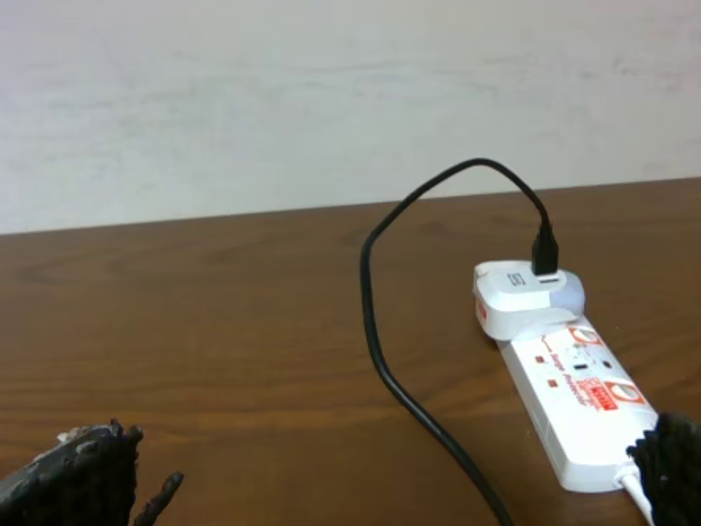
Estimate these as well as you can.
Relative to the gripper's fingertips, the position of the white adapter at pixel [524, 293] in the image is higher.
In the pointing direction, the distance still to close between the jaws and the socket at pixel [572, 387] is 18.2 centimetres.
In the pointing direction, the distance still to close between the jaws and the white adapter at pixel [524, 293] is 23.6 centimetres.
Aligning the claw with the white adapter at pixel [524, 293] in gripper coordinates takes 9.7 centimetres to the right and 7.7 centimetres down.
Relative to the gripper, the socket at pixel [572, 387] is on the right.
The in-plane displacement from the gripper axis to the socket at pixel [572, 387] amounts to 11.6 centimetres to the right and 11.4 centimetres down.
